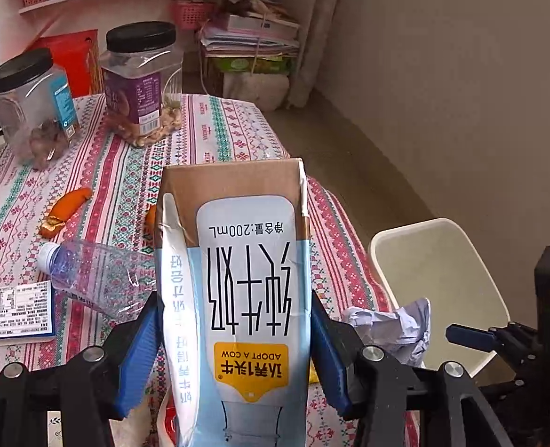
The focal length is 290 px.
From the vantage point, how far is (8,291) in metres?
0.183

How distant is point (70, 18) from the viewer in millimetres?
689

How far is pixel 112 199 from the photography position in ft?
1.017

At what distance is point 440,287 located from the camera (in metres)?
0.450

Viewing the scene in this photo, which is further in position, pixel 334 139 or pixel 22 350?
pixel 334 139

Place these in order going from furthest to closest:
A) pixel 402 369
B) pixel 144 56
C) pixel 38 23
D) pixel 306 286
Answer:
pixel 38 23 → pixel 144 56 → pixel 306 286 → pixel 402 369

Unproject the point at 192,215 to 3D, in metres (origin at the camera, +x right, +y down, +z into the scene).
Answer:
(-0.028, -0.003, 0.096)

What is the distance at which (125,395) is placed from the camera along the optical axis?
60mm

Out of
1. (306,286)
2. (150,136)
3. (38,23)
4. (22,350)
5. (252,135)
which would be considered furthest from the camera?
(38,23)

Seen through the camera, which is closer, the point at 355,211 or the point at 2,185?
the point at 2,185

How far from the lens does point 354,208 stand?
0.782 m

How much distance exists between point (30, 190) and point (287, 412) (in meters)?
0.409

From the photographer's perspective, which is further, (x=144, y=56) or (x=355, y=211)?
(x=355, y=211)

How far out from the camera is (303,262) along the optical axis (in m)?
0.095

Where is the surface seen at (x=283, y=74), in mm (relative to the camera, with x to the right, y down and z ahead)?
(45, -517, 919)

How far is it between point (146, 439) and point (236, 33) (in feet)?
3.177

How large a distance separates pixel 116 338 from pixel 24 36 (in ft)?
3.670

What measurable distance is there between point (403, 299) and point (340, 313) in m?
0.318

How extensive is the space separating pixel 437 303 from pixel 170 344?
50.6cm

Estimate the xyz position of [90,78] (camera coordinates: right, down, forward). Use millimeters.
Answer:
(-575, -478, 708)

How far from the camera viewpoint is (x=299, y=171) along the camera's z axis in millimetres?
99

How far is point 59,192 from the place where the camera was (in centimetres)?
29.4

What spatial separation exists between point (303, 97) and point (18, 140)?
920 millimetres
